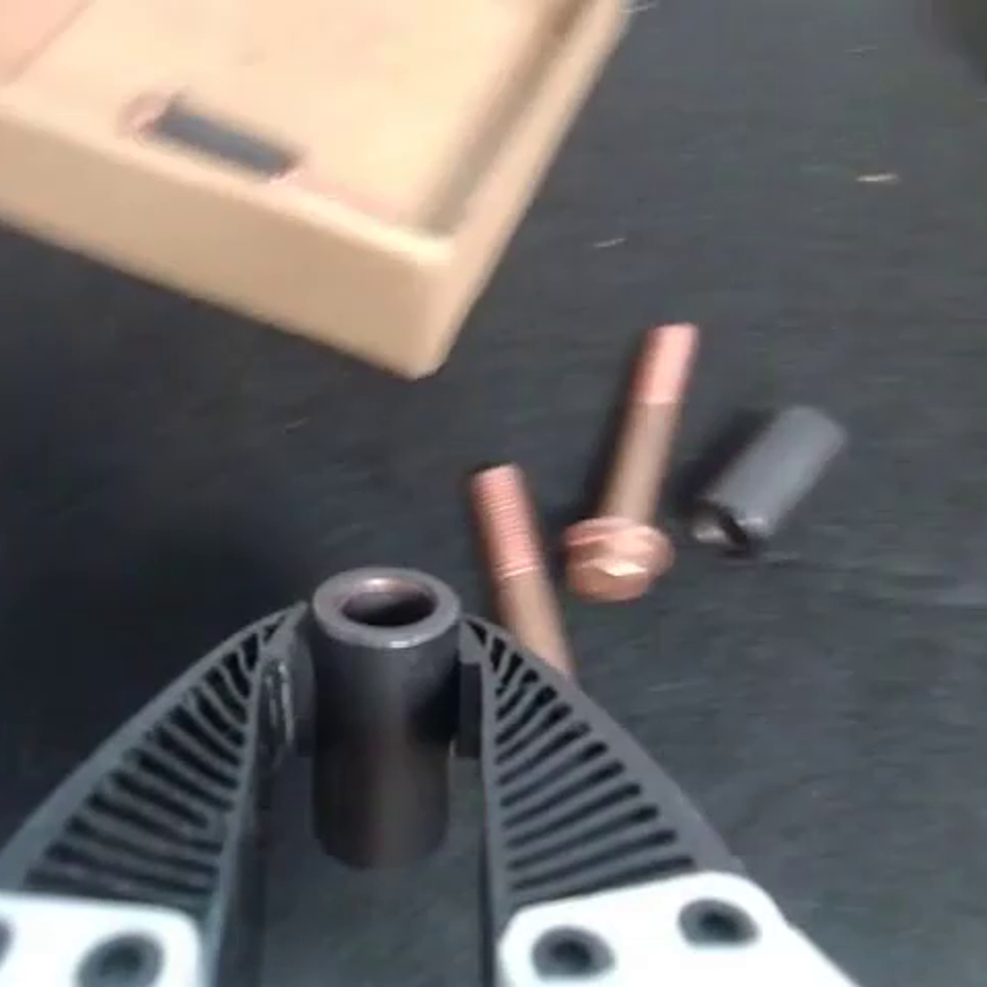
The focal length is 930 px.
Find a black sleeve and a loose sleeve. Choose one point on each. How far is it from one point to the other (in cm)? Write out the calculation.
Black sleeve: at (381, 720), depth ≈ 12.1 cm
Loose sleeve: at (768, 473), depth ≈ 21.8 cm
Gap in the image plane ≈ 9.3 cm
Depth gap = 21.8 - 12.1 = 9.7 cm
Total distance = √(gap in the image plane² + depth gap²) = √(9.3² + 9.7²) = 13.4 cm
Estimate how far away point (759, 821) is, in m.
0.188
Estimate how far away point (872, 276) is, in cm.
27.1
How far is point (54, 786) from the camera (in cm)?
18.4
